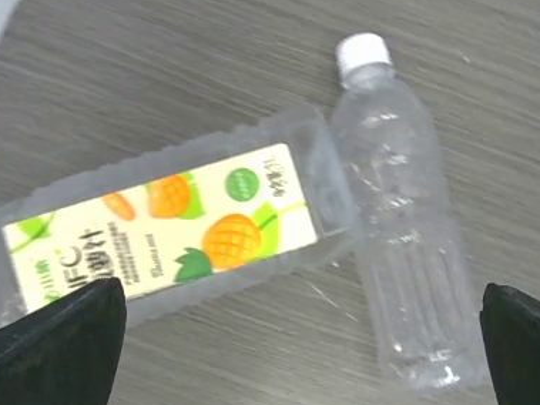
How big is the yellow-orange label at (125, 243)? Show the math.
True span ≈ 13.8 cm
Endpoints: (15, 276), (303, 192)
Apparent span = √((303 − 15)² + (276 − 192)²) = 300 px
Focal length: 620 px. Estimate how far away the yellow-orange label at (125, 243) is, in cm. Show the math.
Depth = focal length × true span / apparent span = 620 × 13.8 / 300 = 28.5 cm
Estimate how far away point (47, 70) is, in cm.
37.9
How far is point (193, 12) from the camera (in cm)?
39.4
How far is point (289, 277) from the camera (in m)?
0.37
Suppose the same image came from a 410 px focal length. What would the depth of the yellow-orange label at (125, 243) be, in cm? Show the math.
Depth = focal length × true span / apparent span = 410 × 13.8 / 300 = 18.9 cm
